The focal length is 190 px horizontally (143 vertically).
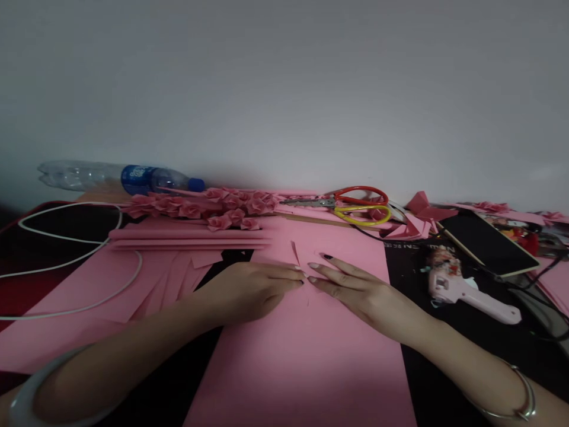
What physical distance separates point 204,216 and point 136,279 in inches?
5.28

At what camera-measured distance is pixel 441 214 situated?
32.6 cm

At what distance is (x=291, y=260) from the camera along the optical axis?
0.286 metres

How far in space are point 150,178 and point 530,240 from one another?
26.71 inches

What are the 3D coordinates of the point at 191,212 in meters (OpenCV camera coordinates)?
(-0.146, -0.003, 0.312)

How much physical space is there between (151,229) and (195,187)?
11.1 cm

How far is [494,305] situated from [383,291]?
184mm

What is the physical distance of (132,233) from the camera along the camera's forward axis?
295 millimetres

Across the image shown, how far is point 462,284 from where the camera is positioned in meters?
0.248

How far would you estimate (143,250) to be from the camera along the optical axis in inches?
11.19

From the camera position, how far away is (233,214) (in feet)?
1.024

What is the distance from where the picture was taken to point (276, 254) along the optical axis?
0.291m

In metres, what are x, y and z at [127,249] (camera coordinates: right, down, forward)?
(-0.216, 0.067, 0.282)

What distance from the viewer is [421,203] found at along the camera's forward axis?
1.146 feet

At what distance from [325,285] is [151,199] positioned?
12.13 inches

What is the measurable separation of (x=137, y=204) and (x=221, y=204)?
118 millimetres

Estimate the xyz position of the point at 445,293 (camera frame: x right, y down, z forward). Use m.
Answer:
(0.225, 0.148, 0.240)

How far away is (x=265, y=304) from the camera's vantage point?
204mm
